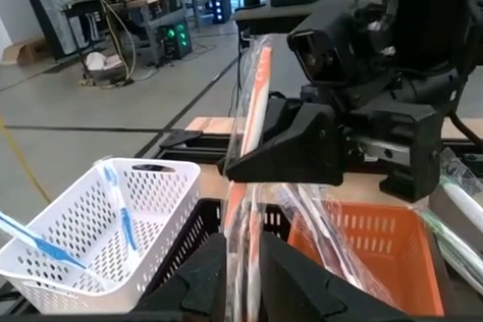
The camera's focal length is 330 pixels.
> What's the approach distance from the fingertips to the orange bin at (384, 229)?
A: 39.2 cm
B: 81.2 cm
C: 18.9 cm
C
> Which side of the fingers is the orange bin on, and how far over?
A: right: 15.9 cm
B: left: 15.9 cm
A
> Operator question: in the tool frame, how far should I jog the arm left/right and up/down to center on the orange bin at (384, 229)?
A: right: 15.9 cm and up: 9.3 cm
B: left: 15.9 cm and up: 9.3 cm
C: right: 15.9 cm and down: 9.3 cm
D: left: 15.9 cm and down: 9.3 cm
C
